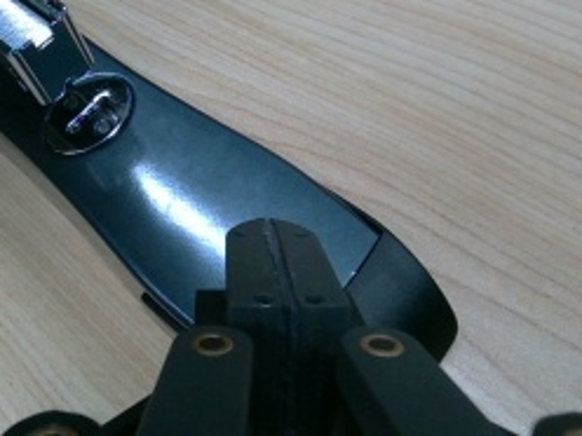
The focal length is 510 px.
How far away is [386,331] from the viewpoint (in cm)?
7.4

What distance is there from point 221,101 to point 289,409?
0.347ft

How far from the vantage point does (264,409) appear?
0.076m

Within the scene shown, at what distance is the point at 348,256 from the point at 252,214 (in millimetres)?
31

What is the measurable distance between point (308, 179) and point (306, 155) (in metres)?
0.028

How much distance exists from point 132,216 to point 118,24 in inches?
3.41

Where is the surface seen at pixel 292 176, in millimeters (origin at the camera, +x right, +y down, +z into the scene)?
(0, -10, 127)

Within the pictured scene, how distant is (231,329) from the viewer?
0.234ft

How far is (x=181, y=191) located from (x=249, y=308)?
0.195 ft

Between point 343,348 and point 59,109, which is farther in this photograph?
point 59,109

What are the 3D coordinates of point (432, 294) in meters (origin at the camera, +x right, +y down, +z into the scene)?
(0.030, 0.017, 0.115)

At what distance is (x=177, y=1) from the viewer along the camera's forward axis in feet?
0.584

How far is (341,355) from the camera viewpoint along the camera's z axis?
0.070 metres

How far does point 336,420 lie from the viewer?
75 mm

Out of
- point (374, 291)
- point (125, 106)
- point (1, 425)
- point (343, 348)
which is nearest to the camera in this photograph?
point (343, 348)

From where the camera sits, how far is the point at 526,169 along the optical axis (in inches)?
5.64

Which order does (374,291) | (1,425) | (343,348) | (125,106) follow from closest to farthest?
(343,348), (374,291), (1,425), (125,106)

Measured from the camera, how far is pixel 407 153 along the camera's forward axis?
147 millimetres

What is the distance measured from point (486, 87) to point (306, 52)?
54 mm

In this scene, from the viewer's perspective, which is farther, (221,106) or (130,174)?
(221,106)

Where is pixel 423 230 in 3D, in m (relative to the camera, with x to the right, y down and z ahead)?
(0.033, 0.003, 0.136)

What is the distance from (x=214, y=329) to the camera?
71 mm

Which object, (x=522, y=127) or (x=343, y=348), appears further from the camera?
(x=522, y=127)
